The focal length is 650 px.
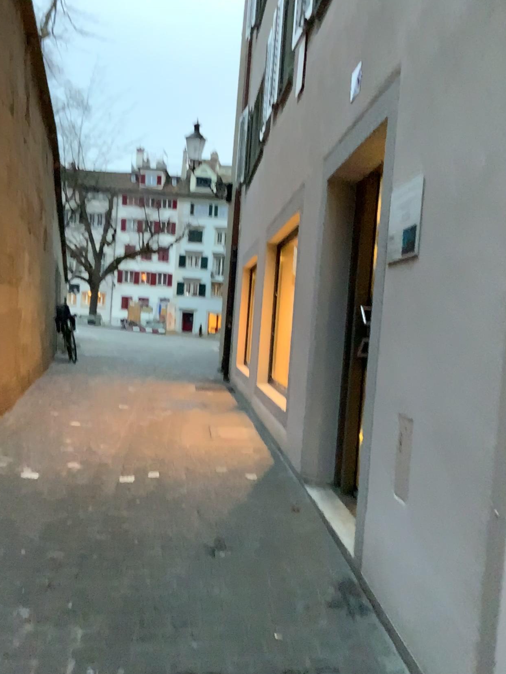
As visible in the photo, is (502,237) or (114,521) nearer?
(502,237)

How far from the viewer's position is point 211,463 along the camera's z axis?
4772 mm

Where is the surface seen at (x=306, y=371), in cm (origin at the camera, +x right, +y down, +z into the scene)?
(37, 24, 447)

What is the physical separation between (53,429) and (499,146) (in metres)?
4.02

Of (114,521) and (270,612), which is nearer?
(270,612)

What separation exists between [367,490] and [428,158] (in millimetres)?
1430

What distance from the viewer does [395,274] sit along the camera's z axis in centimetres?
266

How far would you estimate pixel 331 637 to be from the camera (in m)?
2.39

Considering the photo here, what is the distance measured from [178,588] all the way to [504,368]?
1.72 meters

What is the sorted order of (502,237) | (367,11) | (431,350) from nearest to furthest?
(502,237) < (431,350) < (367,11)

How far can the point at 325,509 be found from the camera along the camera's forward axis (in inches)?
147

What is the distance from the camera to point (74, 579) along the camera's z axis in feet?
9.15

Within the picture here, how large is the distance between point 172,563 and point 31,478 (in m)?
1.60

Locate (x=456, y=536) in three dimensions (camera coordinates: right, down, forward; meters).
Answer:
(0.60, 0.59, 1.92)

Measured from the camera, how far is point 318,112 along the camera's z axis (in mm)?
4619

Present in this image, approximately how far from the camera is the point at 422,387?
2.30 m

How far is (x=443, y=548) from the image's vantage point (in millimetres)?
1999

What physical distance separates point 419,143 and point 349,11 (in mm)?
1952

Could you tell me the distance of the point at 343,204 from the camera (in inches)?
173

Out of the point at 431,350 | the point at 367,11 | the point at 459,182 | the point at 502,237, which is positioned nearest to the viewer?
the point at 502,237

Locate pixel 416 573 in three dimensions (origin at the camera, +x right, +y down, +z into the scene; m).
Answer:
(0.56, 0.80, 2.21)

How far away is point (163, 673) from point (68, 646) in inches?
15.1
